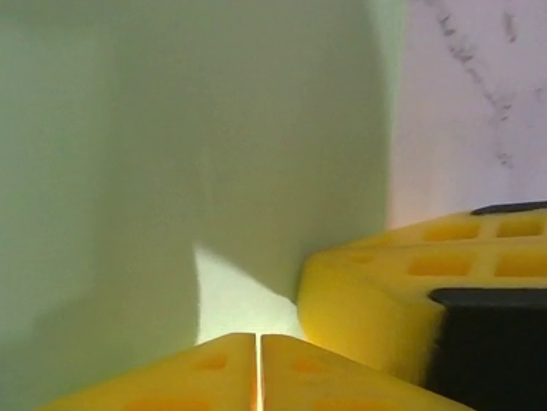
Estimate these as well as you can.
1. Estimate how far the surface at (377, 16) lies from the surface at (44, 179) in the physical scene.
a: 4 in
b: 3 in
c: 2 in
b
2. Depth of the surface at (93, 339) from the viewer?
a: 4 in
b: 8 in
a
3. What's the camera depth reading for the paper at (156, 107)?
a: 4 in
b: 8 in
a
4. In this picture, how far from the camera is the surface at (44, 179)?
a: 3 in
b: 7 in
c: 1 in
d: 2 in
a
5. I need the actual distance from the surface at (93, 339) to the surface at (323, 159), not the on-screen one.
a: 3 in
b: 2 in
b
